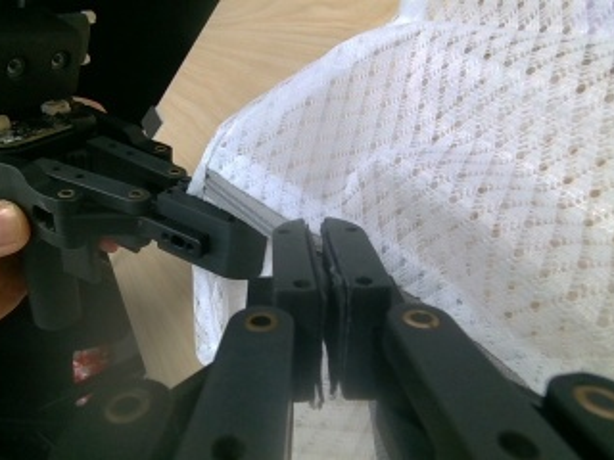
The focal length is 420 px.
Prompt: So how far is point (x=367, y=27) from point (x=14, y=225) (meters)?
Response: Approximately 0.188 meters.

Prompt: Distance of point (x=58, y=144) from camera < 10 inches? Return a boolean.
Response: true

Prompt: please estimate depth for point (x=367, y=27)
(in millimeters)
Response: It's 219 millimeters away.

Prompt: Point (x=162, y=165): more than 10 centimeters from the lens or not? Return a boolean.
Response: true

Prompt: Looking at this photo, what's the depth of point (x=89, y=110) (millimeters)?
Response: Somewhere near 172 millimeters.

